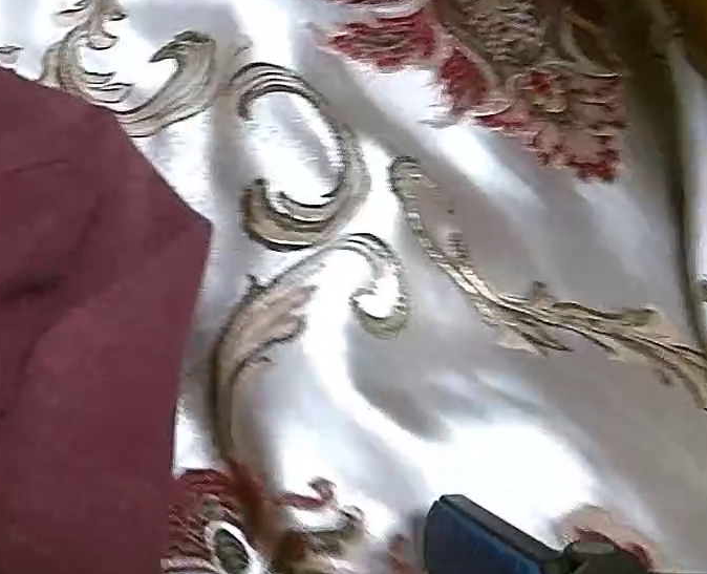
the bedspread @ [484, 256] depth from viewpoint (centimeters): 23.0
the spot at [486, 2] depth value (centimeters): 30.7
distant one of the spot at [97, 512], the spot at [84, 132]: spot at [84, 132]
the spot at [625, 186] z-depth (centimeters): 27.7
the spot at [343, 259] distance from lens (centimeters): 20.8
